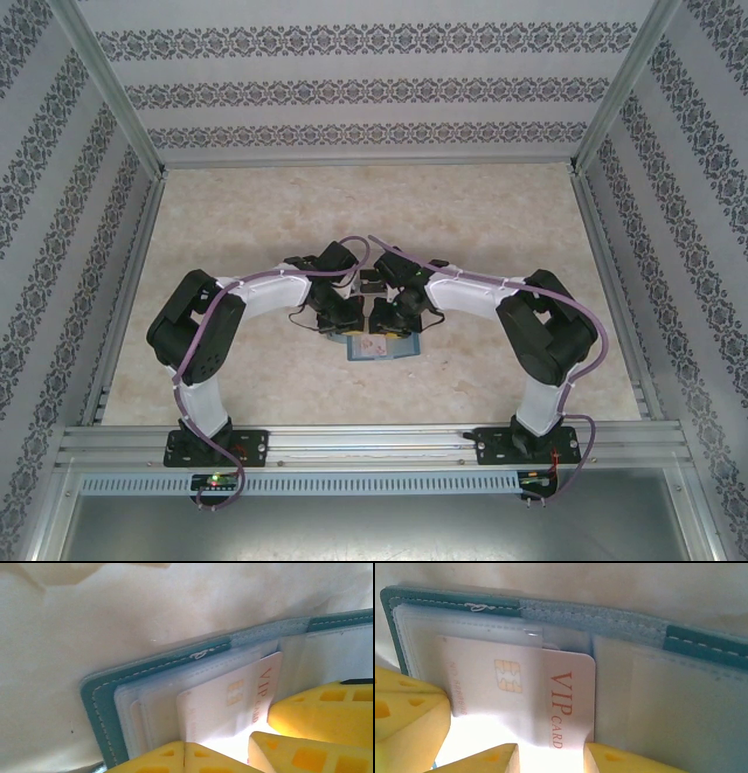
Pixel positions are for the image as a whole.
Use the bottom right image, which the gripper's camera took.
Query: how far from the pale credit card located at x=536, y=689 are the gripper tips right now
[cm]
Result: 2.3
